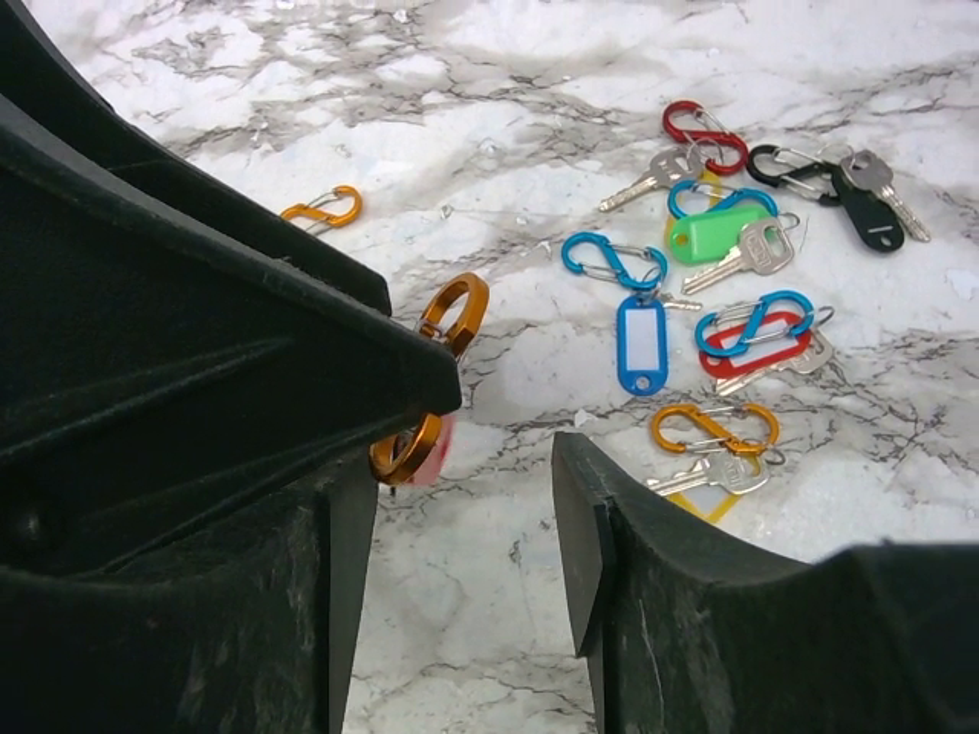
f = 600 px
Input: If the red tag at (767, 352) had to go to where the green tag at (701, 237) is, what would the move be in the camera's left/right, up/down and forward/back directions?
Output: left 0.9 inches, up 2.1 inches, forward 0.7 inches
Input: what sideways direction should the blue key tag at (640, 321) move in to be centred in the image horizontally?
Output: left
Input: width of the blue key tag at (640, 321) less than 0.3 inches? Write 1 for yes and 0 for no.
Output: 0
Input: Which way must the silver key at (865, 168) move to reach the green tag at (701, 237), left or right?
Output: left
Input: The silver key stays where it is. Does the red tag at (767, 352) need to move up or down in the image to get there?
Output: up
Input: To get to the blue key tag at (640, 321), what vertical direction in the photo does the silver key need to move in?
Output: down
